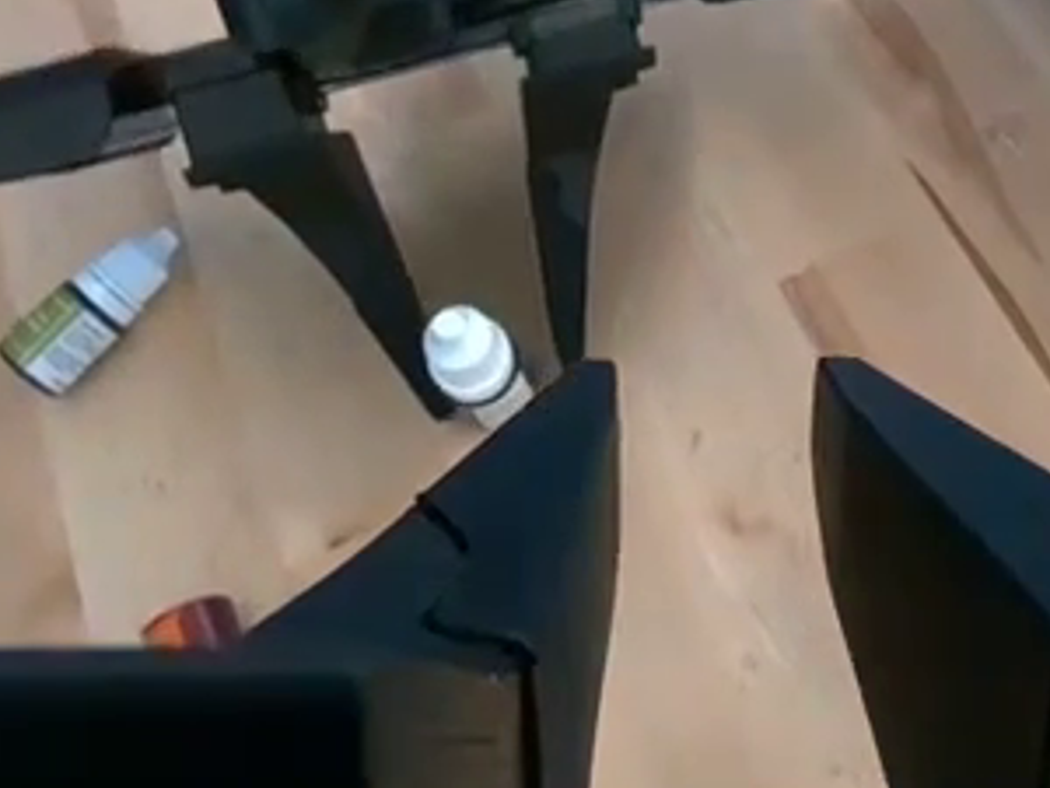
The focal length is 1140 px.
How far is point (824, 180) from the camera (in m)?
0.29
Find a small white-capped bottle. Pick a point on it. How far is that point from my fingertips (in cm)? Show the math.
Where the fingertips would meet: at (742, 420), depth ≈ 10.9 cm
Small white-capped bottle: at (477, 376), depth ≈ 24.8 cm
Forward = object depth - fingertip depth = 24.8 - 10.9 = 13.9 cm
Right of the fingertips ≈ -4.4 cm
Down from the fingertips ≈ 1.4 cm
Straight-line distance = √(forward² + right² + down²) = √(13.9² + (-4.4)² + 1.4²) = 14.6 cm
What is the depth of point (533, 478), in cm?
7.8
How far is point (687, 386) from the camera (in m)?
0.27
